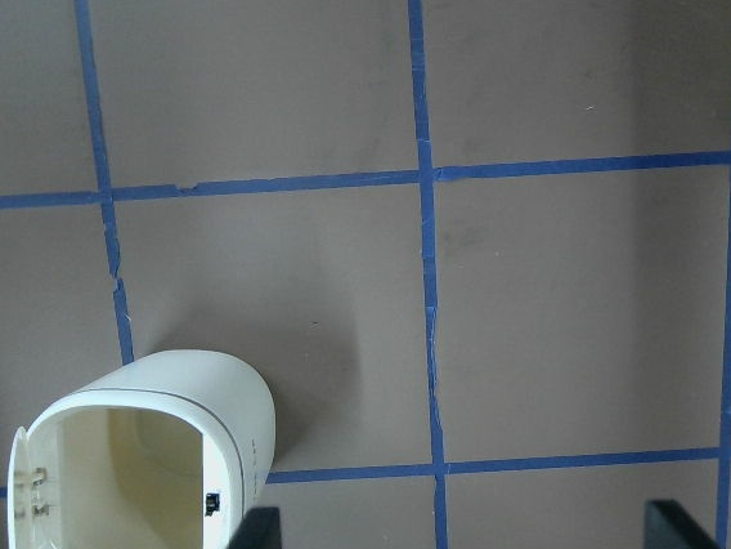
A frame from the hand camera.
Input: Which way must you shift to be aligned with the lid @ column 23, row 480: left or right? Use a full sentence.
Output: Horizontally, the lid @ column 23, row 480 is offset from the gripper to the left.
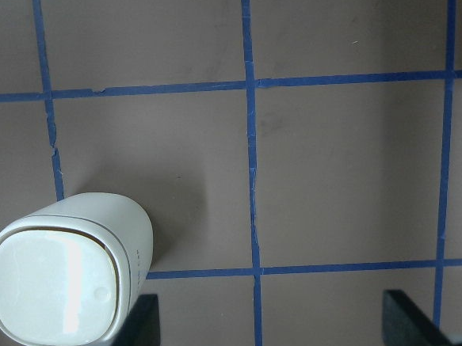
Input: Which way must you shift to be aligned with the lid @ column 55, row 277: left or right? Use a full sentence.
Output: Horizontally, the lid @ column 55, row 277 is offset from the gripper to the left.
